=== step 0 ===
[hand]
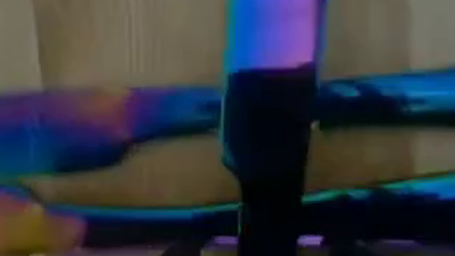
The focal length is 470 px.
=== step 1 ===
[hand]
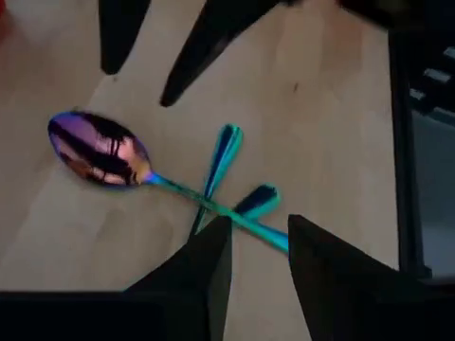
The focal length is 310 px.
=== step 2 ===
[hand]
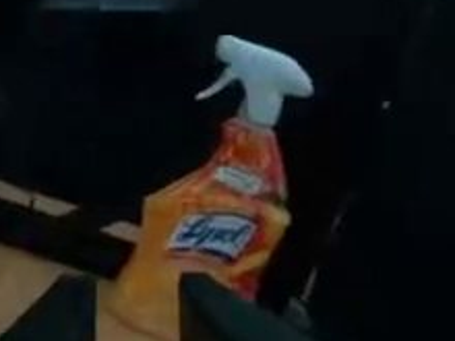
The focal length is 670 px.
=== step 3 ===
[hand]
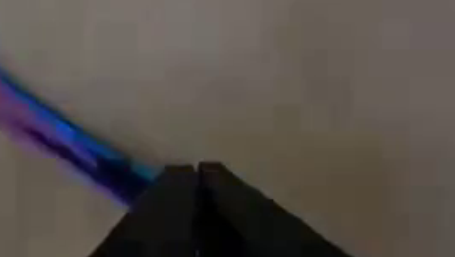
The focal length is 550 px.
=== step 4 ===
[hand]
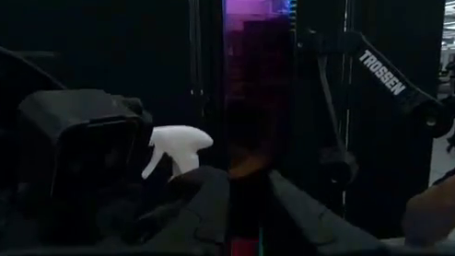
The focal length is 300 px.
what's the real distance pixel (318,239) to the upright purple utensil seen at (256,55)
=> approx 2.1 inches
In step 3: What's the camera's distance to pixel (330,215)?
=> Maybe 5.7 inches.
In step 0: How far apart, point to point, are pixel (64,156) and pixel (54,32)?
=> Looks like 1.2 inches.
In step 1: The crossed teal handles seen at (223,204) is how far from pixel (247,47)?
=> Roughly 6.2 inches in a straight line.
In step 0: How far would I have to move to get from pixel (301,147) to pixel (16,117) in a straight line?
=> My estimate is 2.8 inches.
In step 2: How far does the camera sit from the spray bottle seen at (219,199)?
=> Its depth is about 23.0 inches.
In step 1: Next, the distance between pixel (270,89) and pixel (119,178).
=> Estimated: 6.0 inches.
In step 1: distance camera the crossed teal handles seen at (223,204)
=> I'd estimate 8.5 inches.
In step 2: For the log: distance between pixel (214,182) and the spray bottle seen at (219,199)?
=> Approximately 0.6 inches.
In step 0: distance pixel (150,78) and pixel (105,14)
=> About 0.8 inches apart.
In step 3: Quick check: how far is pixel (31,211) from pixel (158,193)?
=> Roughly 2.5 inches.
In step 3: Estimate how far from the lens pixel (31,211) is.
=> About 5.4 inches.
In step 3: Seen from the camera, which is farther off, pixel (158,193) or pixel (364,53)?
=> Pixel (364,53) lies farther out.
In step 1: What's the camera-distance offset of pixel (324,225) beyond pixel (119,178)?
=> Estimated 1.3 inches.
